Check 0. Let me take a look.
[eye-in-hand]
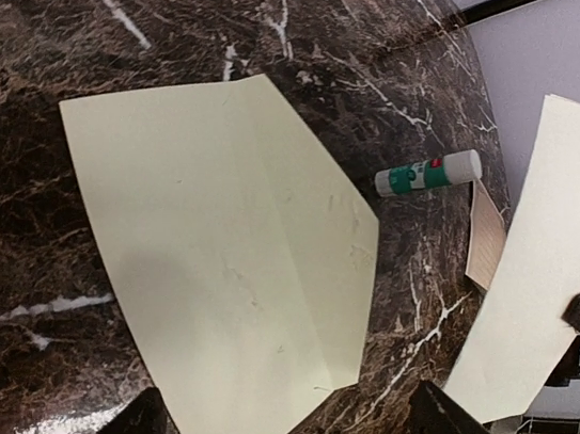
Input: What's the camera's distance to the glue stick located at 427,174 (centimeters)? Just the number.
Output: 27.0
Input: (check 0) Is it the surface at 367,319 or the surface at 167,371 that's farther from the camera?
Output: surface at 367,319
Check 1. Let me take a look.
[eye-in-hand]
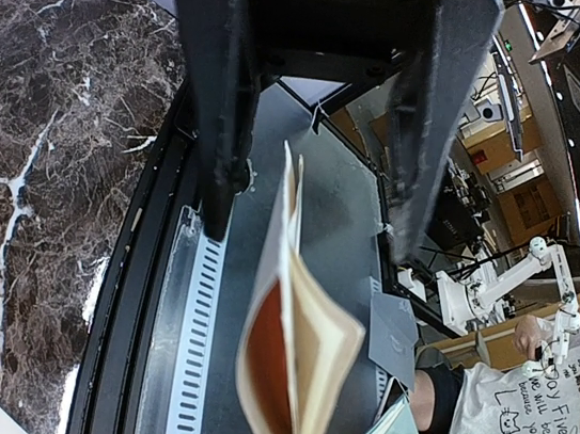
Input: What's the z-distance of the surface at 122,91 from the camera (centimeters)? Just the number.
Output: 39.6
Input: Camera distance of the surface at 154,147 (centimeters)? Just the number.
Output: 40.7
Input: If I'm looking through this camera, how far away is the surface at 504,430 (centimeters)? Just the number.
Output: 70.8
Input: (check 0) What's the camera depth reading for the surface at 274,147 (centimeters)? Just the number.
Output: 23.0
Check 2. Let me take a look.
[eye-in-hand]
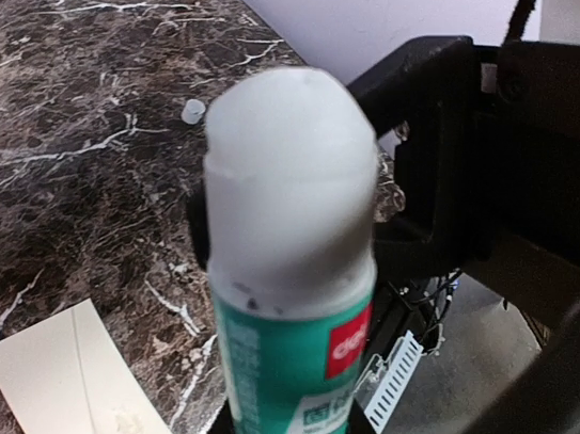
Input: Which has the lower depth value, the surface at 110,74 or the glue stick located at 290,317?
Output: glue stick located at 290,317
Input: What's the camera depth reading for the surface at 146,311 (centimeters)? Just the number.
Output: 30.8
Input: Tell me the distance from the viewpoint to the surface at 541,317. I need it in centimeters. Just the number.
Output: 8.0
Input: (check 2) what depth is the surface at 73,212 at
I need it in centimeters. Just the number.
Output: 30.7
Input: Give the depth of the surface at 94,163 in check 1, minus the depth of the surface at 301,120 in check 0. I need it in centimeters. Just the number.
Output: 8.4
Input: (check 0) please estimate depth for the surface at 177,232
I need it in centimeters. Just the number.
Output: 17.7
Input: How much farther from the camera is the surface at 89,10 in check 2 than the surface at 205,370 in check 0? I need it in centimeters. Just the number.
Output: 25.1
